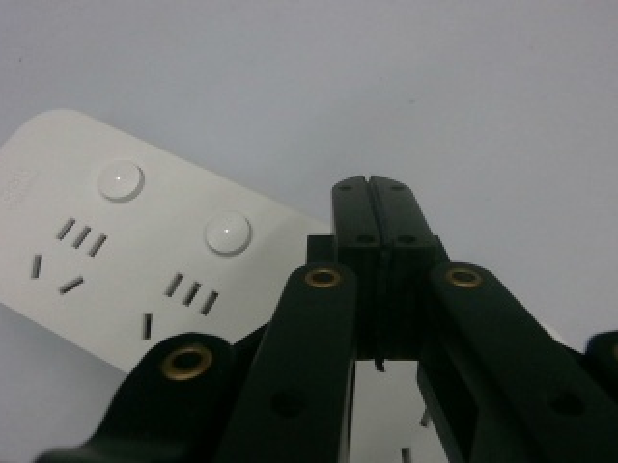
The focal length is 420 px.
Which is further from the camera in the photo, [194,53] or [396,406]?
[194,53]

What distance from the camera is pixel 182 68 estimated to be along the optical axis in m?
0.204

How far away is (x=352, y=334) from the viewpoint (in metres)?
0.063

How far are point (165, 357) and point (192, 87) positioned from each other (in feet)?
0.541

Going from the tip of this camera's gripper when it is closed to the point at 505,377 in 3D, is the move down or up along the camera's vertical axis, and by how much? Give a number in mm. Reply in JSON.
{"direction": "down", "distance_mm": 17}

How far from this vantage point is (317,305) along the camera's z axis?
6.9 cm

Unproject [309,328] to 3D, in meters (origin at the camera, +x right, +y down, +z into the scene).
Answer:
(0.000, 0.015, 0.064)

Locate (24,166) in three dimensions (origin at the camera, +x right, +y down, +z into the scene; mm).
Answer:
(-99, -23, 153)

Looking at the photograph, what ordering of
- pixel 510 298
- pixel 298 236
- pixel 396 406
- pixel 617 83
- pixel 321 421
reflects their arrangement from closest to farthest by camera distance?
pixel 321 421, pixel 510 298, pixel 396 406, pixel 298 236, pixel 617 83

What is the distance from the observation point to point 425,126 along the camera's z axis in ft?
0.607

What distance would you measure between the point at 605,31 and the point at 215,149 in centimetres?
20.1

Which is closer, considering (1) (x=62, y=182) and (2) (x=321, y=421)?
(2) (x=321, y=421)

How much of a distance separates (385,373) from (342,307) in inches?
2.50

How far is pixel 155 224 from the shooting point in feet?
0.469

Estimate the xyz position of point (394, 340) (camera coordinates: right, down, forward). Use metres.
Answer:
(0.018, 0.022, 0.085)

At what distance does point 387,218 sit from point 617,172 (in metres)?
0.144

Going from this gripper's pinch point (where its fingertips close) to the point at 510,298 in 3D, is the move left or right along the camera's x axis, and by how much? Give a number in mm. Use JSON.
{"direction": "right", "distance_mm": 17}

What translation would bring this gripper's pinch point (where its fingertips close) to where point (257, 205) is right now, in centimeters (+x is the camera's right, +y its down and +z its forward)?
(-3.5, -1.1, 3.3)

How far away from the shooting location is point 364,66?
0.652 feet

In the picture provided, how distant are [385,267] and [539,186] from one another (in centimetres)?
12.5

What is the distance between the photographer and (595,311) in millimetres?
153

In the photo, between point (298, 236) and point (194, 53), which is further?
point (194, 53)

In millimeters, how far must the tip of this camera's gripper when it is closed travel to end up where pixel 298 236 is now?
36

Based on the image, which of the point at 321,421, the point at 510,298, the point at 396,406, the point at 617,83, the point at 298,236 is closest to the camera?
the point at 321,421

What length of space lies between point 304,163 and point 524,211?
3.74 inches

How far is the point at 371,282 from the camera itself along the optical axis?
0.275ft

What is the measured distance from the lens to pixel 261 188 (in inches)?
7.05
